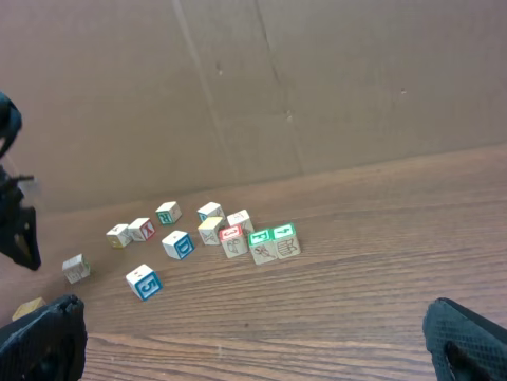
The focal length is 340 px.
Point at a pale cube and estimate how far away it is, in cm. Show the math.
Pixel: (177, 243)
Edge pixels: (169, 234), (188, 256)
Apparent size = √((188 − 169)² + (256 − 234)²) = 29 px
Actual size ≈ 4.3 cm
Distance = focal length × actual size ÷ apparent size = 340 × 4.3 ÷ 29 = 50.4 cm
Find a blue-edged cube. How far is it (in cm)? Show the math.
Pixel: (143, 279)
Edge pixels: (135, 269), (153, 295)
Apparent size = √((153 − 135)² + (295 − 269)²) = 32 px
Actual size ≈ 4.2 cm
Distance = focal length × actual size ÷ apparent size = 340 × 4.2 ÷ 32 = 44.6 cm
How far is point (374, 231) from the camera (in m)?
0.430
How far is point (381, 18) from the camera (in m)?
0.501
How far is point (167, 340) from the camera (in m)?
0.369
